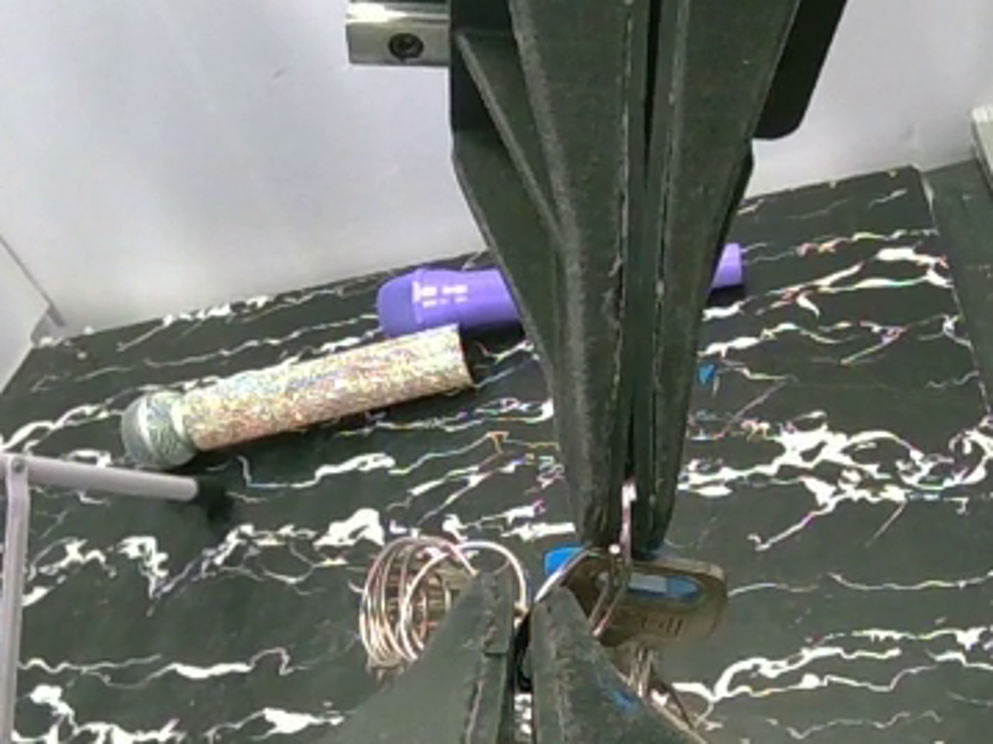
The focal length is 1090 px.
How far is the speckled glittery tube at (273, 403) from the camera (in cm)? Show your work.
Actual size: about 21.8 cm
Endpoints: (128, 438), (462, 359)
Size in pixels = sqrt((462 - 128)^2 + (438 - 359)^2) = 343 px
Distance = focal length * actual size / size in pixels = 1090 * 21.8 / 343 = 69.3 cm
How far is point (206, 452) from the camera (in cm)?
71.0
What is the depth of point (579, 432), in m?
0.143
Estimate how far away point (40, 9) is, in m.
0.716
